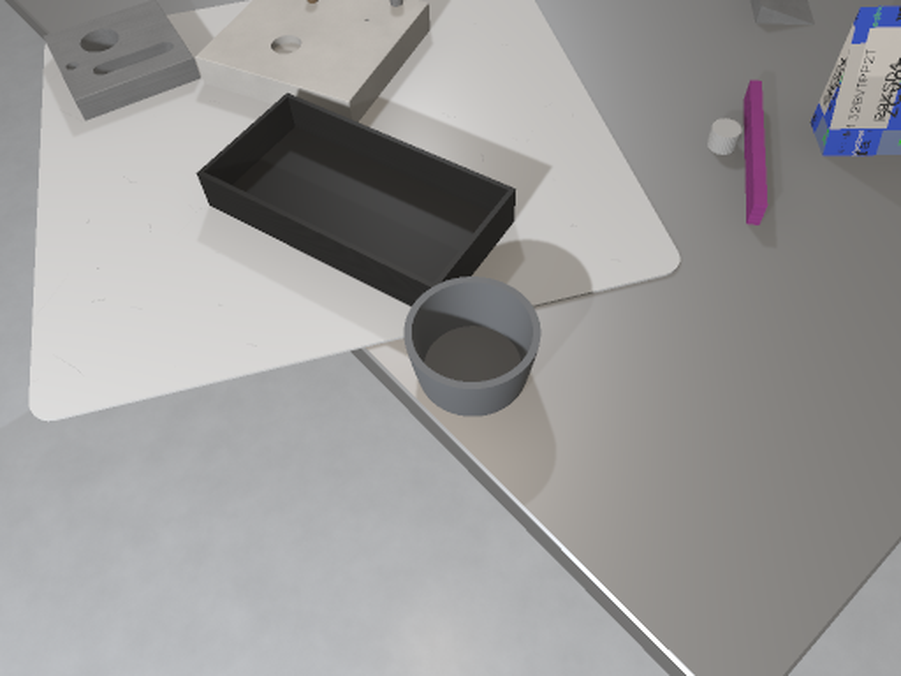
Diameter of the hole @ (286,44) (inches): 1
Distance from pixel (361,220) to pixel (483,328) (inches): 5
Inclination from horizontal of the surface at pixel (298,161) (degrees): 0
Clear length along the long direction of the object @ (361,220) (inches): 8
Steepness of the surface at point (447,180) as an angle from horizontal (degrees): 90
